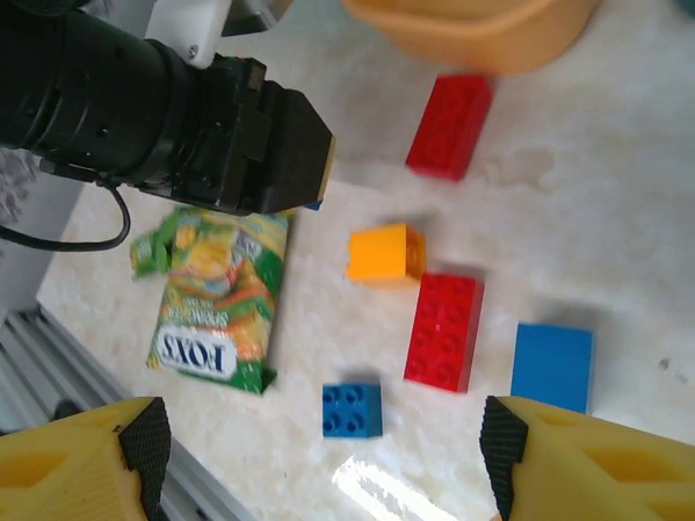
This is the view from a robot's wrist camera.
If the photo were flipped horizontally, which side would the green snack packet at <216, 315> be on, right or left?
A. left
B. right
B
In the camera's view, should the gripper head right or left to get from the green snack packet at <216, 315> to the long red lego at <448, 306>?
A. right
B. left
A
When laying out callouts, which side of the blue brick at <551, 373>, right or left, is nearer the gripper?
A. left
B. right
A
